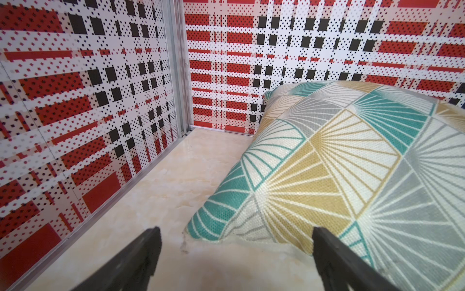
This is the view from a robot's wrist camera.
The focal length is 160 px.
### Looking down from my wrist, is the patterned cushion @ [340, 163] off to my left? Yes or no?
no

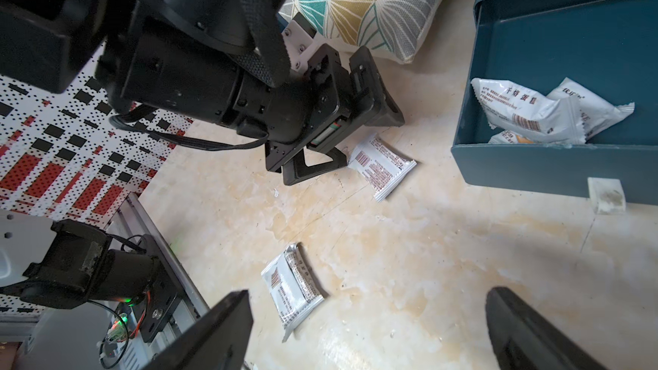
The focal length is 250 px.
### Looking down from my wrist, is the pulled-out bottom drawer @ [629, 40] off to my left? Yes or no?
no

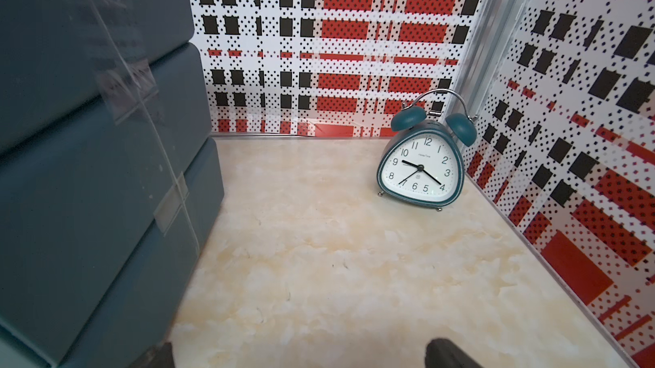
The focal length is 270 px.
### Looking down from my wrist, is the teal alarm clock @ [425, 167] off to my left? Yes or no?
no

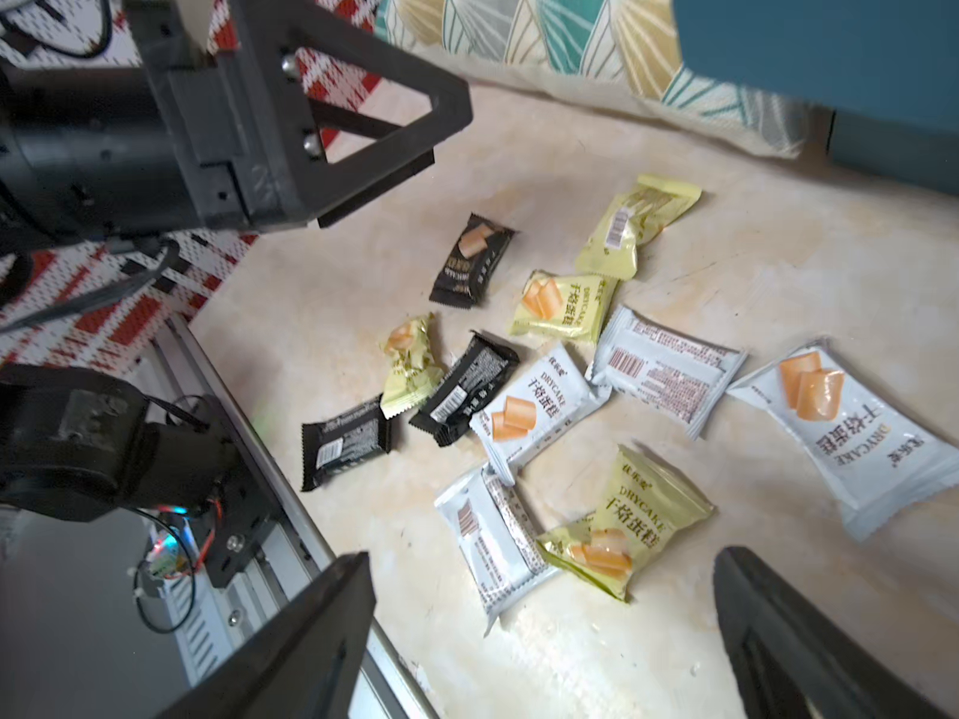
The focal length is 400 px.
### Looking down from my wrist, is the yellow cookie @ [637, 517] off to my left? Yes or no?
no

